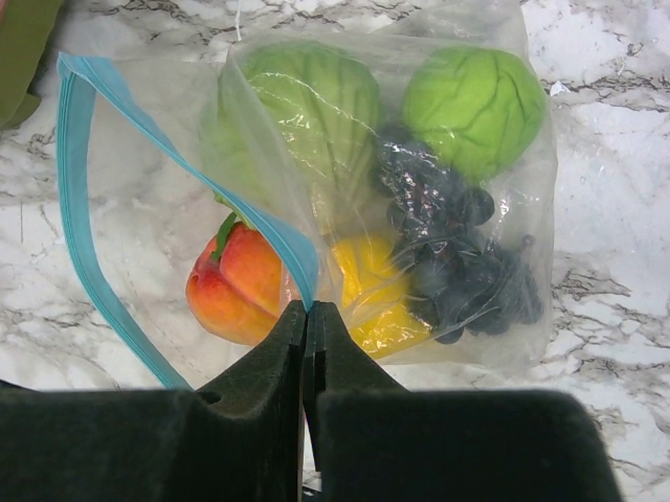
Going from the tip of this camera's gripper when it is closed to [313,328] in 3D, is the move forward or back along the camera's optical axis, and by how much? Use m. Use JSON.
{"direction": "back", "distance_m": 0.031}

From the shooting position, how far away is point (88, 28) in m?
0.296

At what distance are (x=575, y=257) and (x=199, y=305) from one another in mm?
225

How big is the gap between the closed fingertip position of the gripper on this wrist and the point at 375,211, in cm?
8.6

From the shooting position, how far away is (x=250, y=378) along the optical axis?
84 millimetres

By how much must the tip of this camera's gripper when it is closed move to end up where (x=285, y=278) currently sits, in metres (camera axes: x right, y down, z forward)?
(-0.019, -0.005, 0.089)

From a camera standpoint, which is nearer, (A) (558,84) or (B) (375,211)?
(B) (375,211)

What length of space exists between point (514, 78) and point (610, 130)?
9.1 centimetres

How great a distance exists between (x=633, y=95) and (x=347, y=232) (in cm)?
18.3

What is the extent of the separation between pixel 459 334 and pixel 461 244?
0.051m

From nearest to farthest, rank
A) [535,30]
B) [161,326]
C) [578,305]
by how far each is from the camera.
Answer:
[535,30] → [578,305] → [161,326]

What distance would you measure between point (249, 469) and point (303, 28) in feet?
0.897

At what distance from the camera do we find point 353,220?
22.1 centimetres

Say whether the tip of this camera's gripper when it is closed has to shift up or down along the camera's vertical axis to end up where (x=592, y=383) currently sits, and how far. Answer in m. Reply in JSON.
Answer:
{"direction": "down", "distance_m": 0.066}

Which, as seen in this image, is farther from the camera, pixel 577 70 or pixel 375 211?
pixel 577 70

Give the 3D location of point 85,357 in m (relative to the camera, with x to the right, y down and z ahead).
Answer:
(-0.194, 0.083, 0.349)

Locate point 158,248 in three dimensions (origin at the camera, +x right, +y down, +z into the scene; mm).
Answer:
(-125, -2, 320)

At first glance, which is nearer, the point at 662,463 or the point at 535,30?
the point at 535,30

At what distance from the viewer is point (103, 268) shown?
1.080ft

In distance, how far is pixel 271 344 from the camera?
0.103 meters

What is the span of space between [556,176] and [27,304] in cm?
38.8

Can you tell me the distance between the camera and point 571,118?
261 millimetres

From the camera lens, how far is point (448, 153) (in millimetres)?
211

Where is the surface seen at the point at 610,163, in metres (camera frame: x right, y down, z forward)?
(0.160, -0.051, 0.262)

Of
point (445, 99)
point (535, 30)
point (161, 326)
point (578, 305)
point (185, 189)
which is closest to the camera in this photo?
point (445, 99)

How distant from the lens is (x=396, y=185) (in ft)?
0.710

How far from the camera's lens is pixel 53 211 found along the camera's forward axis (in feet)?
1.075
